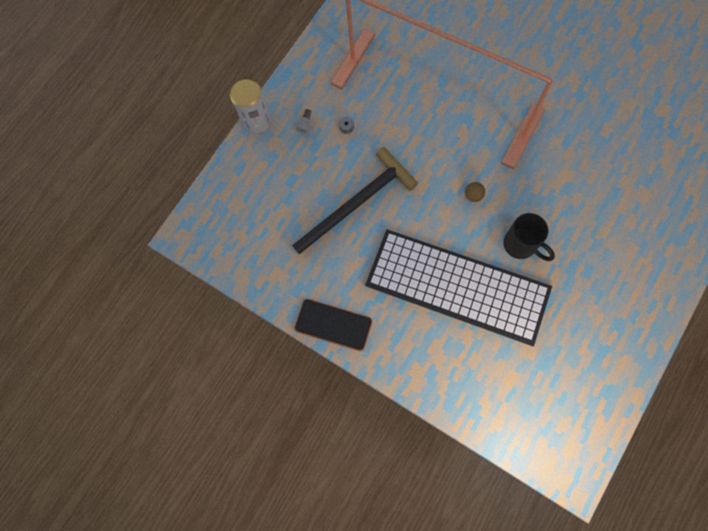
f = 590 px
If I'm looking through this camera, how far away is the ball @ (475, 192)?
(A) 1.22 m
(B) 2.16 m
A
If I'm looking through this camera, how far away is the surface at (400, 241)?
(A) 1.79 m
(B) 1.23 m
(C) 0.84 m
B
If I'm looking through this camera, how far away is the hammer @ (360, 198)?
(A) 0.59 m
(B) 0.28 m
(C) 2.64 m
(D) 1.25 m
D
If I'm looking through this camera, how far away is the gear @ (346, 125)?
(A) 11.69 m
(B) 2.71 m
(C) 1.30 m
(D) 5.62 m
C
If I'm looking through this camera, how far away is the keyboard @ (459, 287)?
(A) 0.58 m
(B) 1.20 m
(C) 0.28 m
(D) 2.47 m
B
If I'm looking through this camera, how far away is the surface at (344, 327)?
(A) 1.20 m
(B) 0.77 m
A
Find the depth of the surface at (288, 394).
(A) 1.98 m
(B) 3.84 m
A
